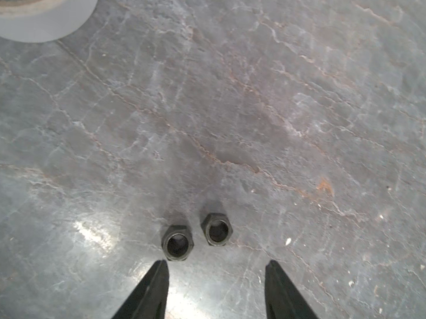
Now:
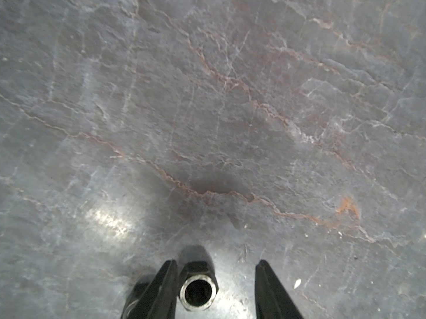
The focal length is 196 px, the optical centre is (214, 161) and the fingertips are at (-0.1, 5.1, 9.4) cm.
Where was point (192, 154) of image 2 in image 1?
[219, 133]
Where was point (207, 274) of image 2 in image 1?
[225, 220]
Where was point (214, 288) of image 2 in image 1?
[229, 230]
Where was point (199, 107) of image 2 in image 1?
[226, 102]
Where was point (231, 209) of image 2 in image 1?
[242, 177]
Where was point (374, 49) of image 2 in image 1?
[340, 79]
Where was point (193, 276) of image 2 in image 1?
[216, 218]
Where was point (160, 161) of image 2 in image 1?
[197, 135]
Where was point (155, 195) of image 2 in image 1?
[191, 159]
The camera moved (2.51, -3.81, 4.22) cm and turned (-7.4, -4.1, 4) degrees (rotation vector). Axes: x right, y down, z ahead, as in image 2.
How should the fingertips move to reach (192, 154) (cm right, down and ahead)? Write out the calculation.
Same point in image 1: (219, 133)
Lens distortion: small
With the camera's turn undone = (219, 133) rotated by (7.4, 4.1, -4) degrees = (230, 106)
Shift in y = 106 - 154 = -48 px
Pixels from centre = 106 - 161 = -55 px
Depth = (focal length * move down - pixels from centre * move ahead) / shift = (196 * (-3.81) - (-55) * 4.22) / (-48) = (-746.76 - (-232.1)) / (-48) = -514.66 / (-48) = 10.7 cm
Right of the camera = (x - centre x) * depth / focal length = (192 - 214) * 10.7 / 196 = -1.2 cm
Down from the camera = (y - centre y) * depth / focal length = (154 - 161) * 10.7 / 196 = -0.4 cm
From the fingertips = (right, down, depth) - fingertips = (-1.2, -0.4, 10.7) - (-0.1, 5.1, 9.4) = (-1.1, -5.5, 1.3) cm
Between the fingers? no
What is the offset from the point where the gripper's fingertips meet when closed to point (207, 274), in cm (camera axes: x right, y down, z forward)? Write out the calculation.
Same point in image 1: (225, 220)
Lens distortion: small
With the camera's turn undone = (225, 220) rotated by (7.4, 4.1, -4) degrees = (242, 192)
Shift in y = 192 - 274 = -82 px
Pixels from centre = 192 - 161 = 31 px
Depth = (focal length * move down - pixels from centre * move ahead) / shift = (196 * (-3.81) - 31 * 4.22) / (-82) = (-746.76 - 130.82) / (-82) = -877.58 / (-82) = 10.7 cm
Right of the camera: about -0.4 cm
Down from the camera: about 5.8 cm
From the fingertips = (right, down, depth) - fingertips = (-0.4, 5.8, 10.7) - (-0.1, 5.1, 9.4) = (-0.3, 0.7, 1.3) cm
Between the fingers? maybe
